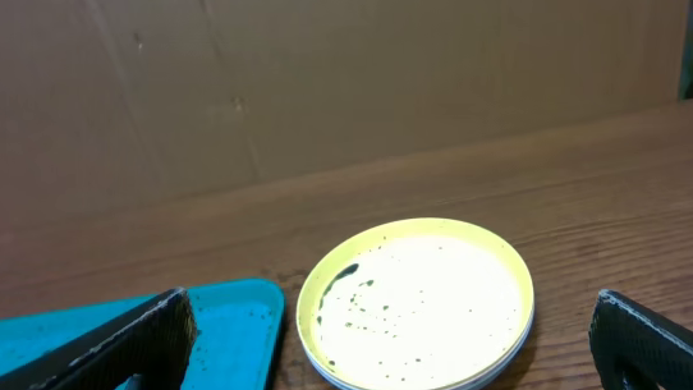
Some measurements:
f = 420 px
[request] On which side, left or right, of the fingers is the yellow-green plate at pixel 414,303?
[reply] right
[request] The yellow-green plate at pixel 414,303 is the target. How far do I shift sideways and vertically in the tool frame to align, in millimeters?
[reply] right 19 mm and down 174 mm
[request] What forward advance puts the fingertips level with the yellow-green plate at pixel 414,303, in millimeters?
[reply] about 185 mm
